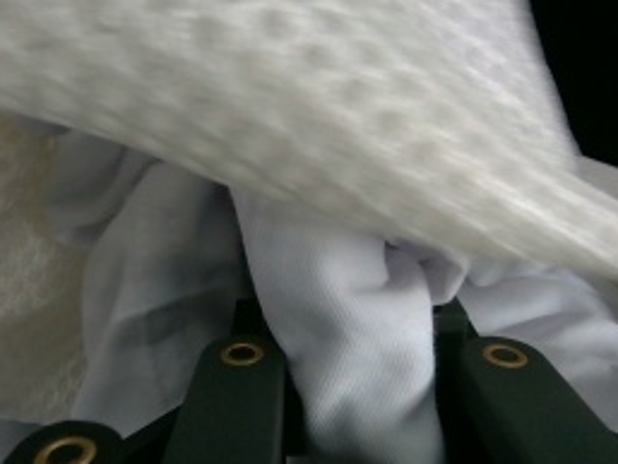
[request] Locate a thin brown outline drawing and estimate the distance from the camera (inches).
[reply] There isn't a thin brown outline drawing in this view.
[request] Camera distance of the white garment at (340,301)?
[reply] 2.8 inches
